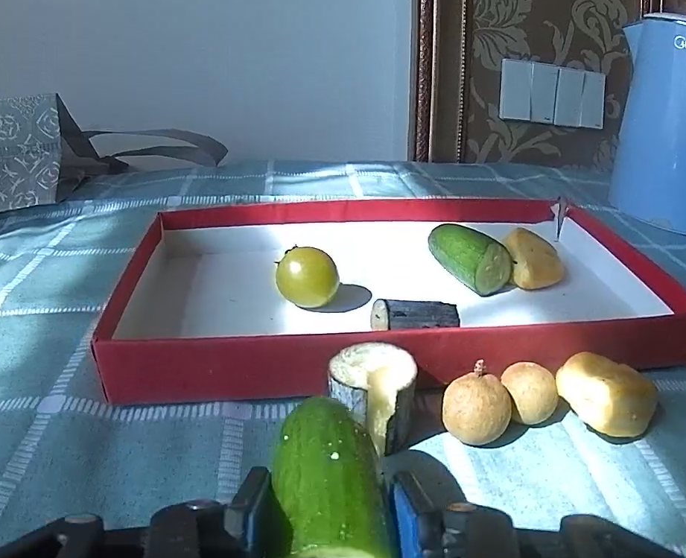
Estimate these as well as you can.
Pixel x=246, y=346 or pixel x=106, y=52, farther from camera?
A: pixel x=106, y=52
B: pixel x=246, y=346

A

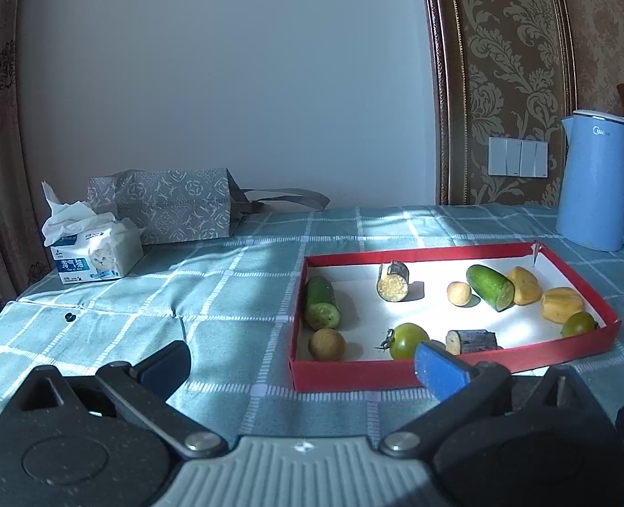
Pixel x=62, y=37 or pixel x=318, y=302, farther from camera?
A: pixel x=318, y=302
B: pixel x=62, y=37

B

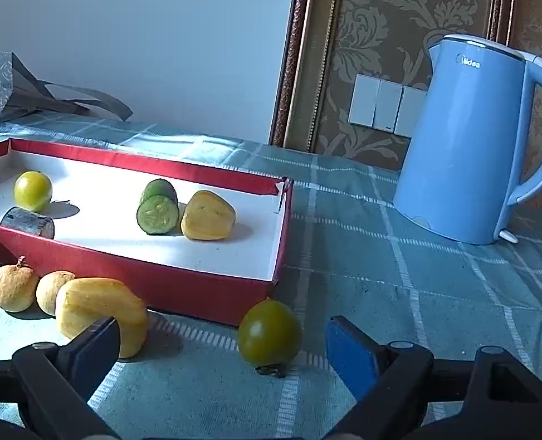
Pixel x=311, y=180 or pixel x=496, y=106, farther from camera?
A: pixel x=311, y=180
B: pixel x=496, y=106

A

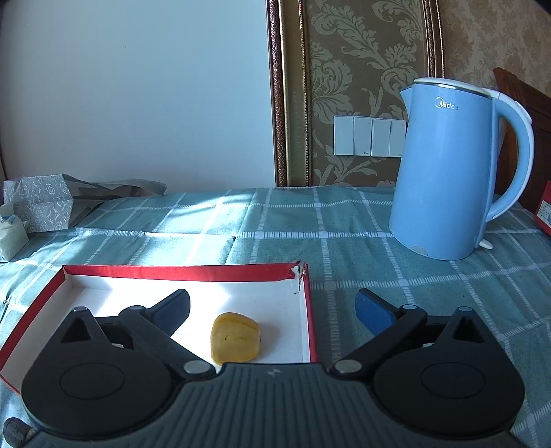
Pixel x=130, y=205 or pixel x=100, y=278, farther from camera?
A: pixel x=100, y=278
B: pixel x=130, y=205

B

